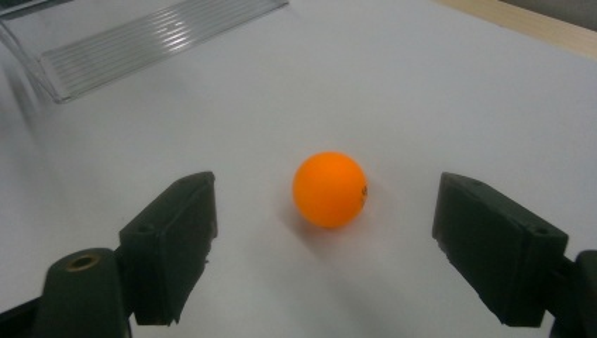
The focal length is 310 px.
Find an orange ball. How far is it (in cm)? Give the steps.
Location: (330, 180)
Opposite edges: (330, 152), (330, 227)
Span in the image = 227 - 152 = 75 px
Actual span: about 3.9 cm
Distance = focal length * actual span / span in the image = 310 * 3.9 / 75 = 16.1 cm
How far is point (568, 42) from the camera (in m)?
0.305
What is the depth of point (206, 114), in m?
0.239
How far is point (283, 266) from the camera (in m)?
0.165
